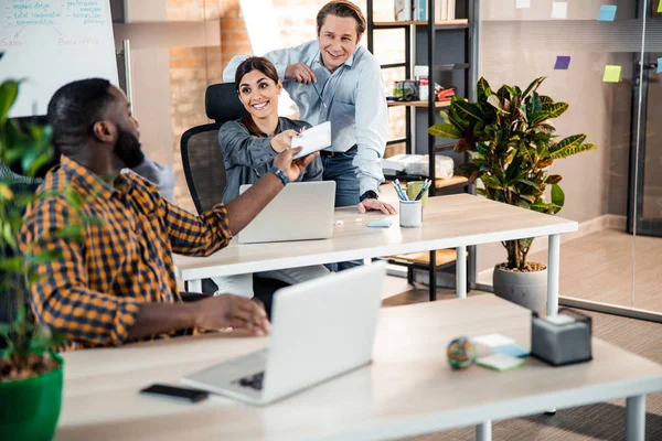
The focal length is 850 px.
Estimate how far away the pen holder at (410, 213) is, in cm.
306.8
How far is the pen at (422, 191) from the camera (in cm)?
312.7
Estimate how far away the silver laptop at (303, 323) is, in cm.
154.1
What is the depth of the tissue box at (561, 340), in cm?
170.6
